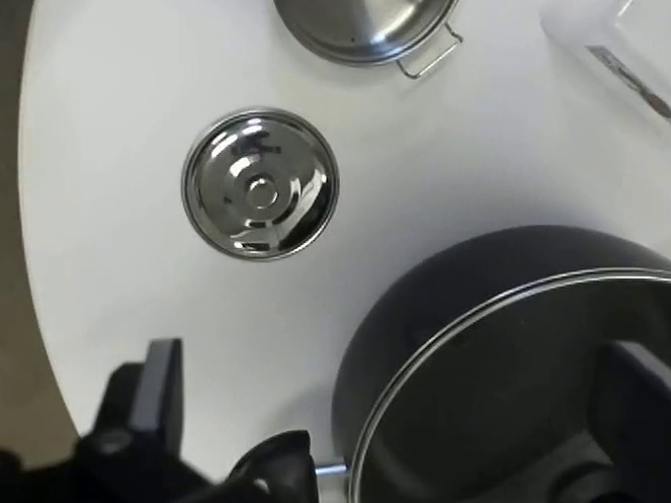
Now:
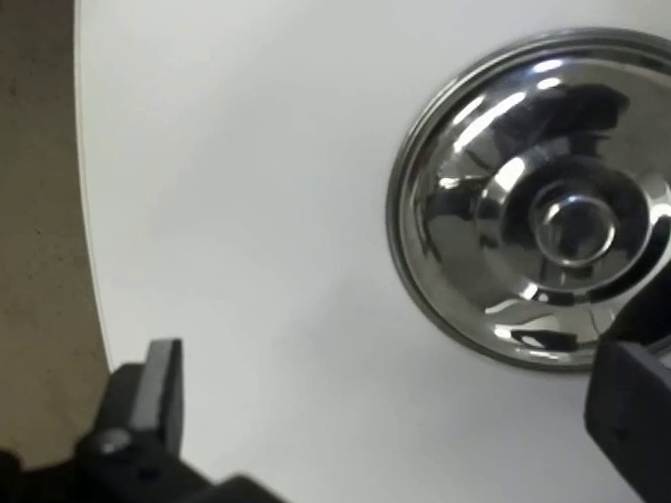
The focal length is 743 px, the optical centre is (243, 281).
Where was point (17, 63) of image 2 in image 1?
out of view
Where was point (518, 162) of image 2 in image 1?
[239, 163]
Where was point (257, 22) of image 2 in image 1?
[117, 89]
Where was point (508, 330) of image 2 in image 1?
[240, 243]
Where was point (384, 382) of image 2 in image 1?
[178, 271]
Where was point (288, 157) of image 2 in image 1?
[131, 155]
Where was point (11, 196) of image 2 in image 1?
out of view
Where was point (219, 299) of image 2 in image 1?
[91, 229]
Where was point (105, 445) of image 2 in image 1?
on the gripper
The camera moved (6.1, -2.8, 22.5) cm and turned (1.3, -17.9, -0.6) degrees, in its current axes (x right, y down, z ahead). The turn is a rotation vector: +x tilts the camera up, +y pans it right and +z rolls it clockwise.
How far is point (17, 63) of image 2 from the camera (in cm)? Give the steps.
Same point in image 1: out of view, so can't triangulate
Depth ≈ 108.1 cm
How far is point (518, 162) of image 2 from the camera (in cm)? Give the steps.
Same point in image 1: (239, 163)
Lens distortion: small
With the camera's turn undone = (239, 163) rotated by (-1.3, 17.9, 0.6) degrees = (479, 176)
Parallax in x = 479 - 518 = -39 px
Pixels from centre = 479 - 243 = 236 px
Depth = (focal length * move right - pixels from centre * move ahead) / parallax = (743 * 6.1 - 236 * 22.5) / (-39) = (4532.3 - 5310) / (-39) = -777.7 / (-39) = 19.9 cm
